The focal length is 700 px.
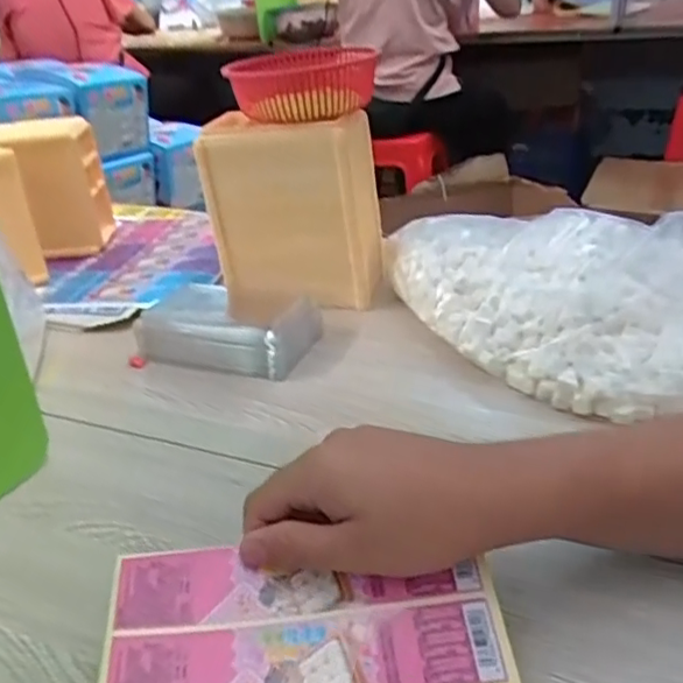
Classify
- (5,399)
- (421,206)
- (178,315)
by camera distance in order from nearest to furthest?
1. (5,399)
2. (178,315)
3. (421,206)

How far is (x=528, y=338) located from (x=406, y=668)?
0.932 ft

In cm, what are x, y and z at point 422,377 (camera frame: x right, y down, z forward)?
(6.2, 2.7, 53.4)

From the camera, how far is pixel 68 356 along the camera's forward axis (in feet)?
2.028

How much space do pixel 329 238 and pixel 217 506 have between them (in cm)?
28.5

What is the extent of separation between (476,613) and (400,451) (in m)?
0.082

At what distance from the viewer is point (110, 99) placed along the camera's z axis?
1.250 meters

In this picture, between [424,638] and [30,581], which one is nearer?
[424,638]

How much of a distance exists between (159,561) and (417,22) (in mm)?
2513

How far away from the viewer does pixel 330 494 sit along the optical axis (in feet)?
1.037

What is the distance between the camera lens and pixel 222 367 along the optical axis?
57.7 cm

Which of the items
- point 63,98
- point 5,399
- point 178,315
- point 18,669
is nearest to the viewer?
point 18,669

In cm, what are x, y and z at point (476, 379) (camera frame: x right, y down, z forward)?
(10.1, 2.8, 52.2)

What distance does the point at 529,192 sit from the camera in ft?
7.351

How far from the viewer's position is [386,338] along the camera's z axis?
0.598 metres

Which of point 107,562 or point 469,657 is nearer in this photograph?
point 469,657

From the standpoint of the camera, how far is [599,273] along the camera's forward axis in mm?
534

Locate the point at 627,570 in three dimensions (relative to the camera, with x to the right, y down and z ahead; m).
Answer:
(0.147, 0.117, 0.358)

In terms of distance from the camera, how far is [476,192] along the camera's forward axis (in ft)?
7.760

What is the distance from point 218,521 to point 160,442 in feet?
0.335

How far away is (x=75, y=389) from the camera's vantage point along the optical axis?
568mm

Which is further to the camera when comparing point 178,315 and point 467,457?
point 178,315

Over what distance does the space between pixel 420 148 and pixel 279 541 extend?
210.0 centimetres
